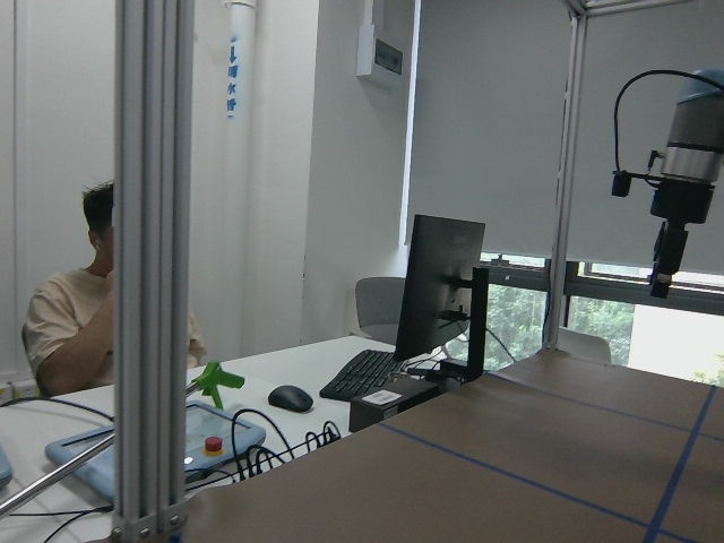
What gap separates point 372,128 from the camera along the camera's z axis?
2.764m

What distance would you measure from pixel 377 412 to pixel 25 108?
1901 mm

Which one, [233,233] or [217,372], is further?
[233,233]

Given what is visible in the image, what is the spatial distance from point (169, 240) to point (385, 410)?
639 mm

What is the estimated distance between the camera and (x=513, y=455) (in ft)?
2.518

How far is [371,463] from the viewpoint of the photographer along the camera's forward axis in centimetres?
70.9

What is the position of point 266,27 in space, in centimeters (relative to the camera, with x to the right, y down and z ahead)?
(-45.8, -117.9, 251.3)

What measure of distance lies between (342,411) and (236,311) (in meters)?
1.620

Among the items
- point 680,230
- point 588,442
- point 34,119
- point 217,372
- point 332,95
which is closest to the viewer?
point 680,230

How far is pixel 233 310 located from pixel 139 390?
220.1 cm

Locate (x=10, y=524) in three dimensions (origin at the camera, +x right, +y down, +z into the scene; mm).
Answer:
(-449, 321, 666)

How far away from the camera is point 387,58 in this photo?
271.7cm

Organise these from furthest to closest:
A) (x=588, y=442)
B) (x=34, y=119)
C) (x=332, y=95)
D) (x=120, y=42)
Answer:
(x=332, y=95) → (x=34, y=119) → (x=588, y=442) → (x=120, y=42)

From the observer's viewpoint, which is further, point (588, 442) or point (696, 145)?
point (588, 442)

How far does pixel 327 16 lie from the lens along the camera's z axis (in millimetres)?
2413

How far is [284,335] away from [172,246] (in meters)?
2.098

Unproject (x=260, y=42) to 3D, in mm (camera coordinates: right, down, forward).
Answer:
(-490, -1120, 2541)

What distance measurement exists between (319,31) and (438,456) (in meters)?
2.151

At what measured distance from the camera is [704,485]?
0.718 m

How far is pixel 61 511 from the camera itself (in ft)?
2.310

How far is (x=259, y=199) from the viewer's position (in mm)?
2599

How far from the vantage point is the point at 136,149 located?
451 millimetres

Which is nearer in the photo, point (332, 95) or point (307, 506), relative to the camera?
point (307, 506)
